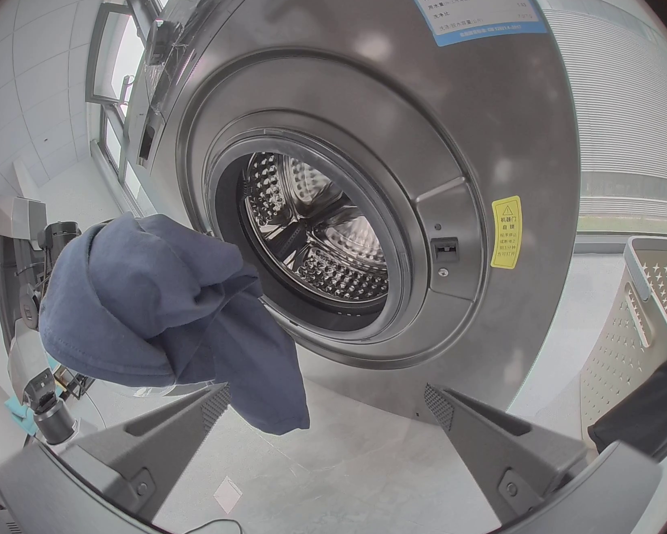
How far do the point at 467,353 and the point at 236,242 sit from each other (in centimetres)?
38.8

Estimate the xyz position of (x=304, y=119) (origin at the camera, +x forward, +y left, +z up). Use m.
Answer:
(0.150, 0.022, 0.120)

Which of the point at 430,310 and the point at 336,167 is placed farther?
the point at 430,310

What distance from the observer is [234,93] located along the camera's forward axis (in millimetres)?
154

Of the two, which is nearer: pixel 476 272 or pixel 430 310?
pixel 476 272

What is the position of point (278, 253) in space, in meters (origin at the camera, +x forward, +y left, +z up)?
(0.508, 0.135, 0.036)

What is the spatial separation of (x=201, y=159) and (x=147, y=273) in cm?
20.0

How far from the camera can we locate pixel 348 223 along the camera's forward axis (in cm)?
55.8

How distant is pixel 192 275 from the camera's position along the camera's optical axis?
0.143 metres

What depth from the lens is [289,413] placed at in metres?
0.258

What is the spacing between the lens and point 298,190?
0.581 meters

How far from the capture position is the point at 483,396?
235 millimetres

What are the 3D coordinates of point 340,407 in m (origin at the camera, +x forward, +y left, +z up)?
(0.514, -0.023, -0.391)

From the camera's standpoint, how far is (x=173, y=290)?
0.408 feet

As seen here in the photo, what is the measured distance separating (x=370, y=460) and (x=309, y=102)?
623mm

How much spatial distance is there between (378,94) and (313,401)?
2.249 ft

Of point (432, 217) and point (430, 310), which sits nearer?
point (432, 217)

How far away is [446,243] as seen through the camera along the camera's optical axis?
0.508ft

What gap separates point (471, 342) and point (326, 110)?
10.05 inches

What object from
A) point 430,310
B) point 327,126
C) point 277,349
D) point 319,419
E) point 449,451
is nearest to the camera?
point 327,126

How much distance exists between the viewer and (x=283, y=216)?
2.015ft

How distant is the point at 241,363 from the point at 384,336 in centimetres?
18.9

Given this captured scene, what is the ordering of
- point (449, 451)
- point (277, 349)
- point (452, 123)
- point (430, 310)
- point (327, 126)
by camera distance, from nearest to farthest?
point (452, 123) → point (327, 126) → point (430, 310) → point (277, 349) → point (449, 451)
